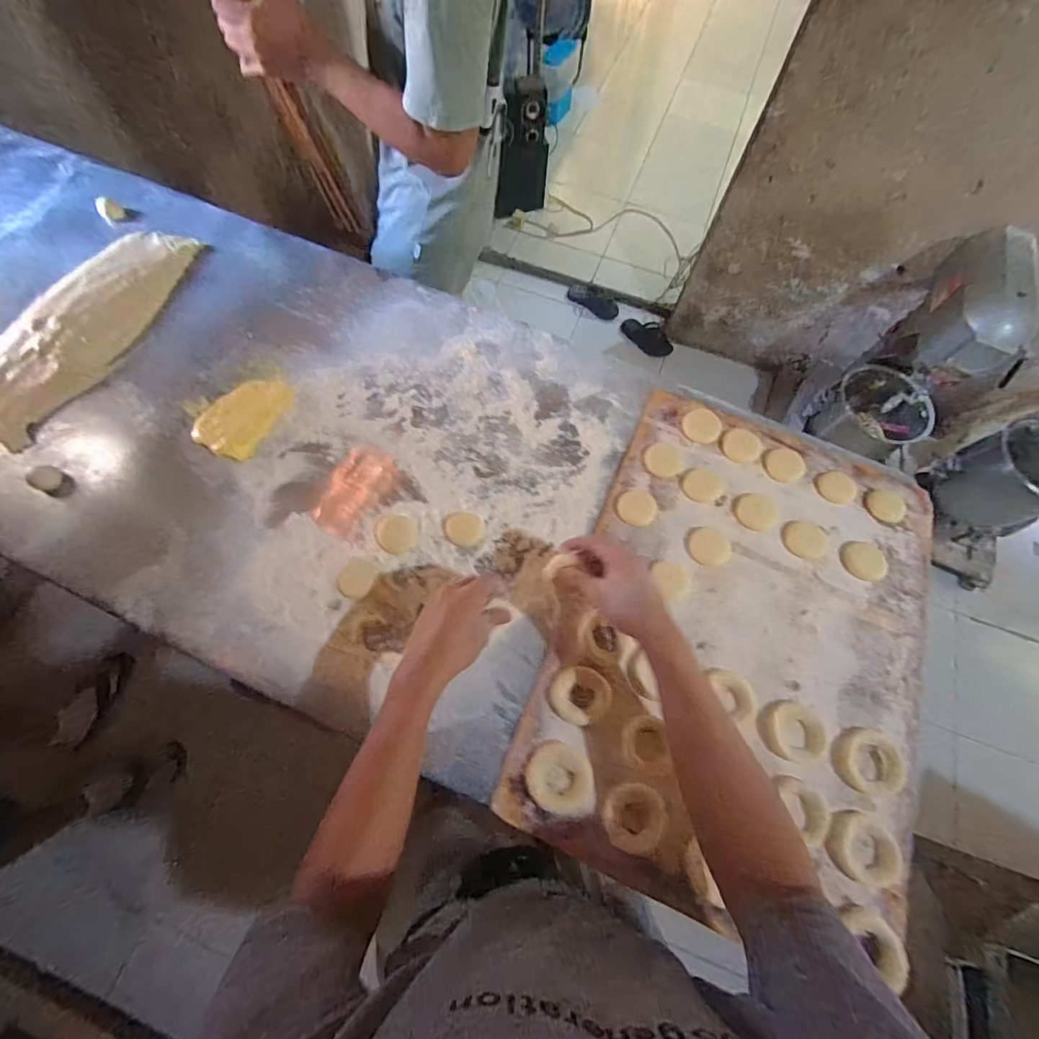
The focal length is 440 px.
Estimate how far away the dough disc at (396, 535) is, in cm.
58.0
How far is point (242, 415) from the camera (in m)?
0.623
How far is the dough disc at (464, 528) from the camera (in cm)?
59.5
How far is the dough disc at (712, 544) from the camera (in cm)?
58.9
